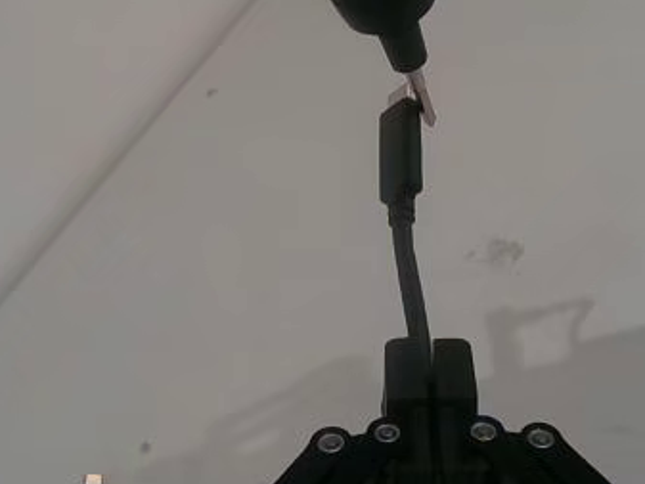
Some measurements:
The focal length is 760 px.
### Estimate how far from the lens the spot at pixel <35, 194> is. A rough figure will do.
0.47 m.

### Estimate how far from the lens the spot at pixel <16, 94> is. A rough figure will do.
0.46 m.

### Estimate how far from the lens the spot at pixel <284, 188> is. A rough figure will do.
0.43 m.

